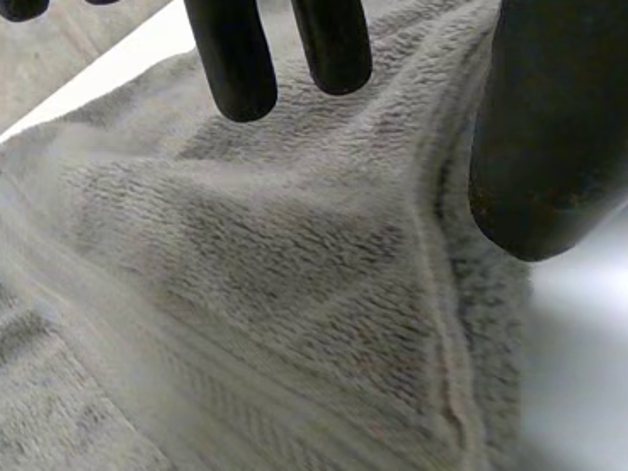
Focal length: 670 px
Input: Depth of the point at (623, 160) from the viewer? Use millimeters.
Output: 76
Input: From where this photo was taken, how far away is the point at (21, 101)? Use millimeters.
Output: 643
Input: Give me the range from the camera to the point at (230, 67). Use millimeters.
Output: 149
Input: Tell me the distance between the camera and the point at (361, 63). Use millimeters.
Output: 160
Input: distance from camera to the point at (594, 33)? Use millimeters.
Output: 65
Input: 100 millimeters — is the point at (131, 390) closer than that to the camera?
Output: Nope
